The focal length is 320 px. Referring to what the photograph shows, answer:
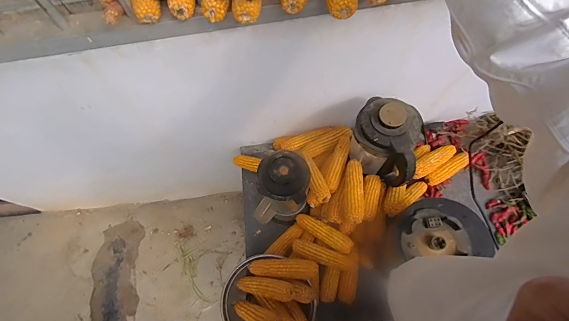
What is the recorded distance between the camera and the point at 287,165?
0.734m

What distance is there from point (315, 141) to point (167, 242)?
90.6cm

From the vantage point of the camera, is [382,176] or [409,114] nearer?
[409,114]

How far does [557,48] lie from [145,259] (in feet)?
4.978

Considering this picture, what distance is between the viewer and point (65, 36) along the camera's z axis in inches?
22.44

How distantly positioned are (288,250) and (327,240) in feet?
0.357

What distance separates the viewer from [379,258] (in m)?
0.827

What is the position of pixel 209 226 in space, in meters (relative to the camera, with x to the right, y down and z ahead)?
(-0.347, 0.306, 1.456)

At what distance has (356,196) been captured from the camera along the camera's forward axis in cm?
80.1

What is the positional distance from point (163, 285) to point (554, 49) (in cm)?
146.8

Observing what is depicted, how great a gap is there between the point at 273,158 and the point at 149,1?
0.379 m

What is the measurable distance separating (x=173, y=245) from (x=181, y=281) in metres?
0.165

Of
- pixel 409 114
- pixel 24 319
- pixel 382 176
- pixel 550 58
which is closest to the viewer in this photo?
pixel 550 58

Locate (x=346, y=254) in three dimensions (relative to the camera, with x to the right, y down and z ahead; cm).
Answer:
(16.2, 24.8, 84.0)

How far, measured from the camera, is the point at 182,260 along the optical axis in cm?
140.0

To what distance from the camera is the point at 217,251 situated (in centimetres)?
140.6

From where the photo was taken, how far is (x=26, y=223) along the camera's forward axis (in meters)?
1.507

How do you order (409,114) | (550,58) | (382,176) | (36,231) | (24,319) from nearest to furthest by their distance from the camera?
(550,58) < (409,114) < (382,176) < (24,319) < (36,231)

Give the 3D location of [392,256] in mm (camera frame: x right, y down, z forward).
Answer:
(270, 243, 810)

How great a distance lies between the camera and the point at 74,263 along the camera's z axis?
1.415 m

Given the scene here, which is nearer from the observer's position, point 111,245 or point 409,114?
point 409,114

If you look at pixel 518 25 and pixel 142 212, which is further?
pixel 142 212

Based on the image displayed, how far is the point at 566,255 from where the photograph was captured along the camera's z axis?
0.212m
